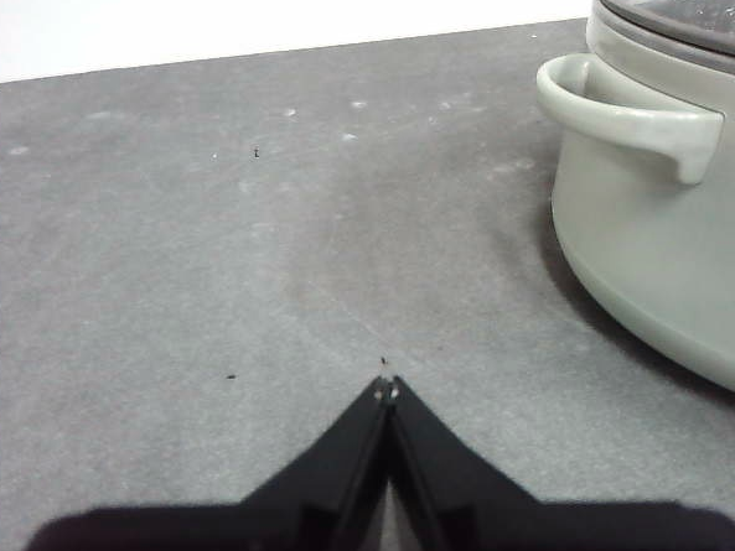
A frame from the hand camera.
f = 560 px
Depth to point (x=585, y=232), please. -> Depth: 24.8 centimeters.
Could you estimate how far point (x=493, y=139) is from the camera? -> It's roughly 45.1 centimeters from the lens.
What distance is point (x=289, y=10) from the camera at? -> It's roughly 68.7 centimeters from the lens.
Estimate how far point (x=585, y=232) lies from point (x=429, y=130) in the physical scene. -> 25.6 centimeters or so.
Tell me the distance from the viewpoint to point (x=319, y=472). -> Close to 8.6 centimeters.
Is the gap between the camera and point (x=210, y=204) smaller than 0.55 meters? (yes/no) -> yes
